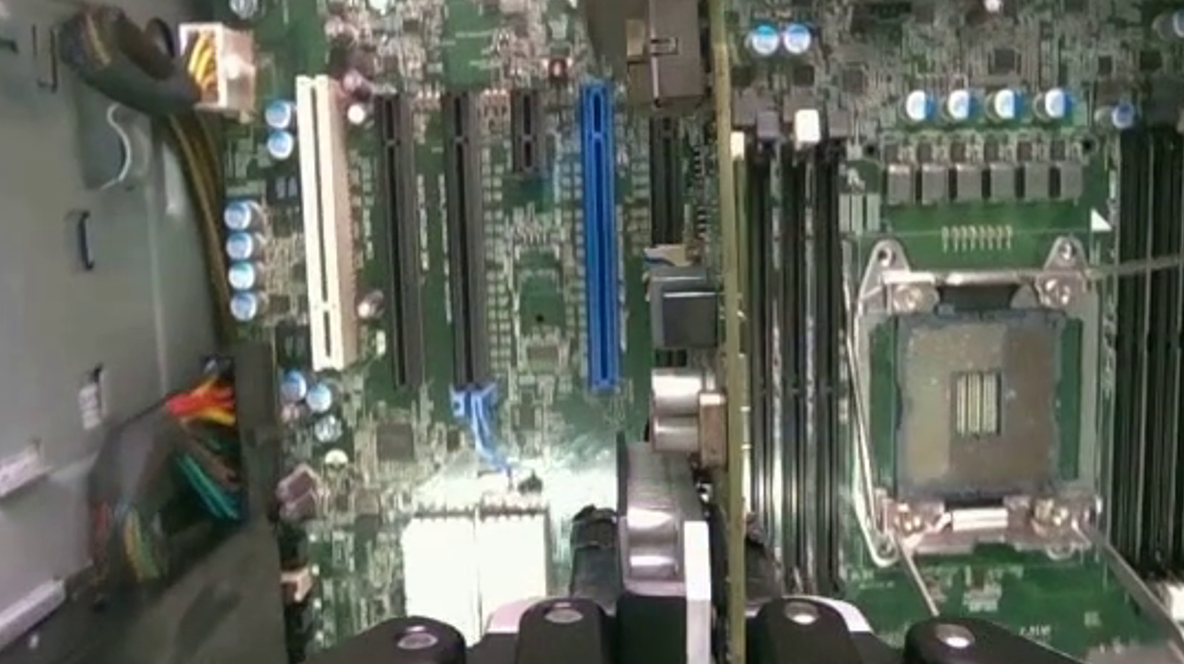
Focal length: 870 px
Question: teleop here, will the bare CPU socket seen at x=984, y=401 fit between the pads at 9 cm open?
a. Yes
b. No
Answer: a.

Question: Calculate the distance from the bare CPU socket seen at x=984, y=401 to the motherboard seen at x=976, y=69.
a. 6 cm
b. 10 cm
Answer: b.

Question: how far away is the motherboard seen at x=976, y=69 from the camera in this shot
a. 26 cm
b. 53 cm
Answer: a.

